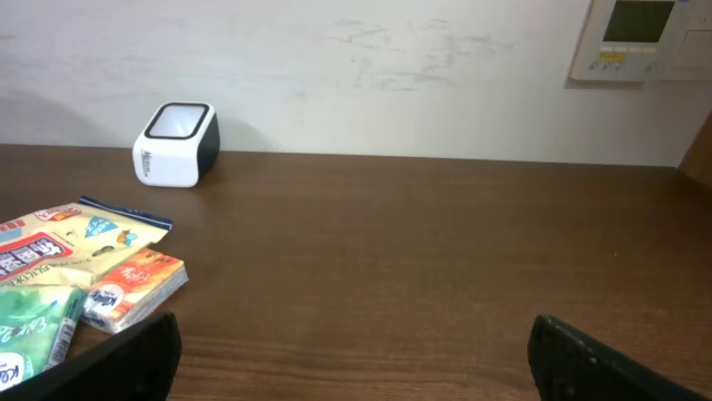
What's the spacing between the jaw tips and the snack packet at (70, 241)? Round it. 0.38 m
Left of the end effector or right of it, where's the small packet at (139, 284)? left
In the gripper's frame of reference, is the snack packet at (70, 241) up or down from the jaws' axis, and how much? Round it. down 0.11 m
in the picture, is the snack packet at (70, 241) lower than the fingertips no
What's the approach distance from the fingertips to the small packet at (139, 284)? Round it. 0.17 m
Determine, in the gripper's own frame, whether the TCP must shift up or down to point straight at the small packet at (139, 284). down
